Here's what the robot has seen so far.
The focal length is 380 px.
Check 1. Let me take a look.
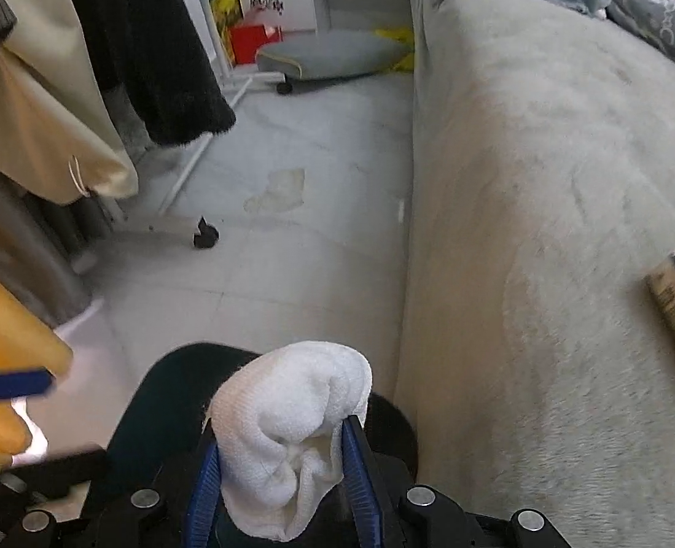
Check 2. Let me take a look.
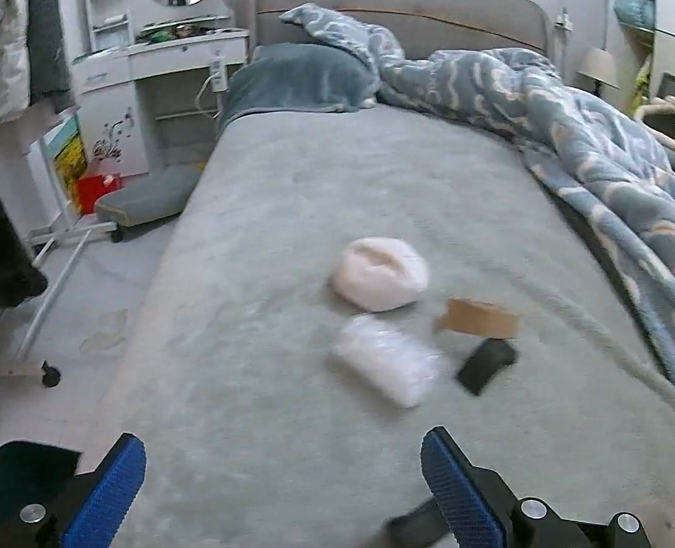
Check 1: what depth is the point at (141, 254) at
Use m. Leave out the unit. 0.711
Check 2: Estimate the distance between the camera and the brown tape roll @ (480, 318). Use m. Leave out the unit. 0.236
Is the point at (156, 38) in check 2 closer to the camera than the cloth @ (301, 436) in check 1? No.
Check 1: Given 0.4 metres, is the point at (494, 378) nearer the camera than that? Yes.
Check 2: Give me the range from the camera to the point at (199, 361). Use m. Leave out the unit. 0.229
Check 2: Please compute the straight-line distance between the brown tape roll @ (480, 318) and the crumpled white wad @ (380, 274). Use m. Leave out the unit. 0.074
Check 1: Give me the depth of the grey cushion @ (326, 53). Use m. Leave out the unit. 1.057
